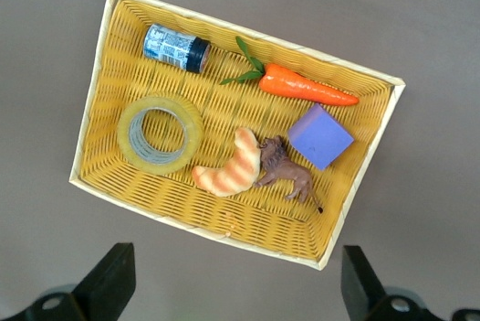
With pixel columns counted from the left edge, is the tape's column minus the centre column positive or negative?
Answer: Negative.
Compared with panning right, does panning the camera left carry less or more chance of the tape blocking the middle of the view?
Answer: More.
